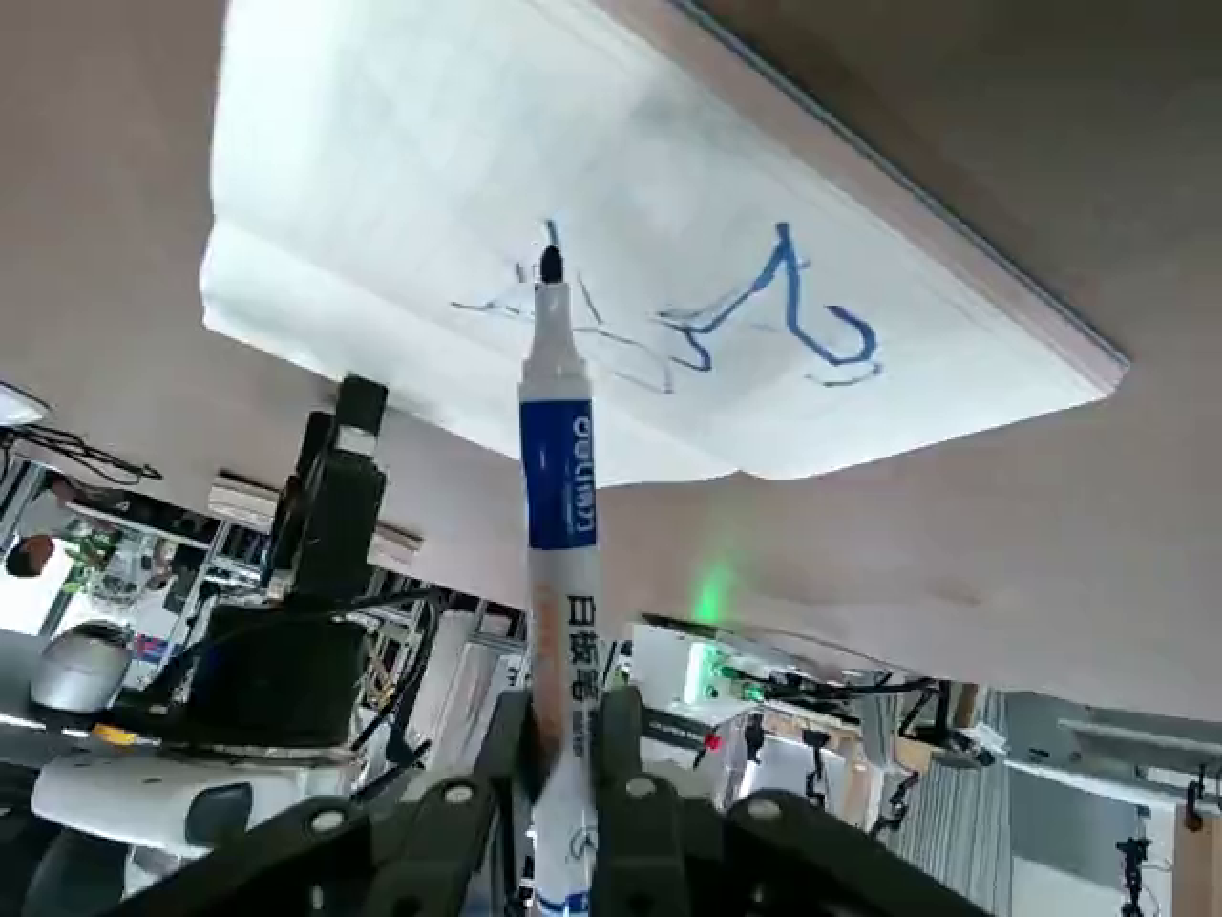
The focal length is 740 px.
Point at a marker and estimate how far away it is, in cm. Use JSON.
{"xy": [554, 392], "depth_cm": 13.4}
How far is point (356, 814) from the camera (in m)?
0.105
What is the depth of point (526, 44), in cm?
12.9
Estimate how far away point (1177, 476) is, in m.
0.231
